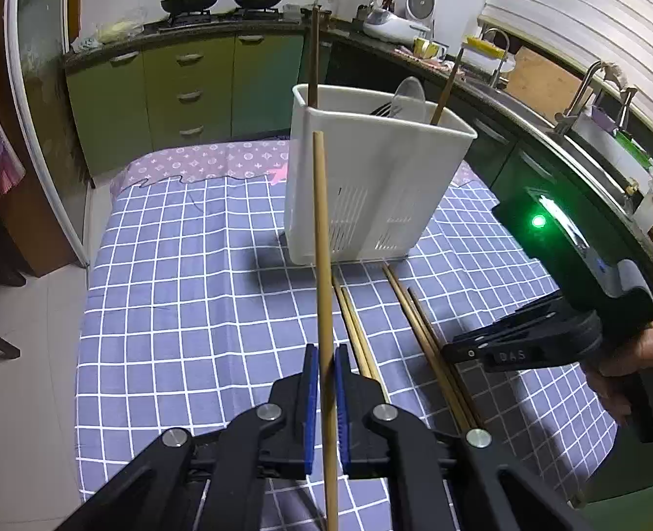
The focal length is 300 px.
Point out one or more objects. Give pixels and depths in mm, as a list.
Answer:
- white slotted plastic utensil holder [377,180]: 222 mm

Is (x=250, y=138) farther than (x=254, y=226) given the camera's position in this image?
Yes

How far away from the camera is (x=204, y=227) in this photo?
303 millimetres

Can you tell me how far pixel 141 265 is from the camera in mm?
258

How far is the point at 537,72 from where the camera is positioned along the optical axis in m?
0.866

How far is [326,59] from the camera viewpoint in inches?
49.17

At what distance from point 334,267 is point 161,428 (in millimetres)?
214

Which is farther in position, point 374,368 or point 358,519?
point 374,368

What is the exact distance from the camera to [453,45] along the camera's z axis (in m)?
1.150

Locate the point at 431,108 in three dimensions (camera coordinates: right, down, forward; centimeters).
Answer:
(9.5, -14.4, 23.6)

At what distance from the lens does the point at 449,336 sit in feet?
0.878

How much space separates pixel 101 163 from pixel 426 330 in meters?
1.768

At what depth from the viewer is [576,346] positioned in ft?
0.369

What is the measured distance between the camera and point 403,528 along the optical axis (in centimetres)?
4.0

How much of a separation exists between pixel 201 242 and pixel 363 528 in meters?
0.295

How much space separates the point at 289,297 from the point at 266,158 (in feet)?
0.762

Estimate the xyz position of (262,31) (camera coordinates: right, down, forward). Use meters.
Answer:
(-0.324, -1.218, 1.182)

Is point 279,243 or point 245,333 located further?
point 279,243
